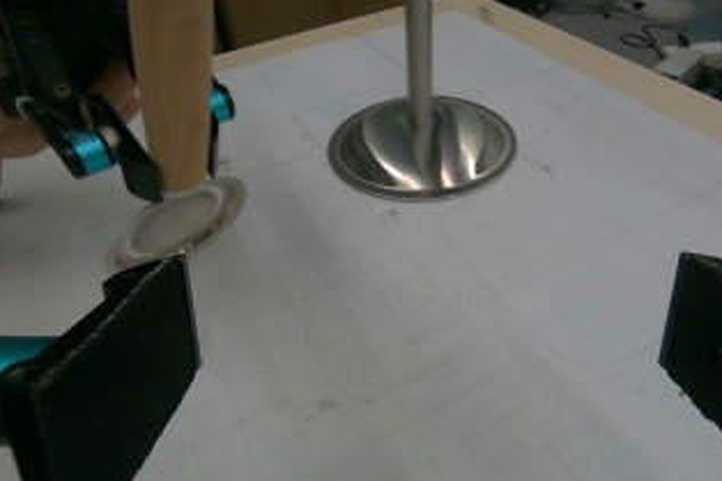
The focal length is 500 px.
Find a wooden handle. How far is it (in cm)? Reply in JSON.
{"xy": [169, 1], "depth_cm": 14.4}
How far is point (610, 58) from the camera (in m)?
0.512
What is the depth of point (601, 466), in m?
0.210
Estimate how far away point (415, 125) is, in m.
0.381
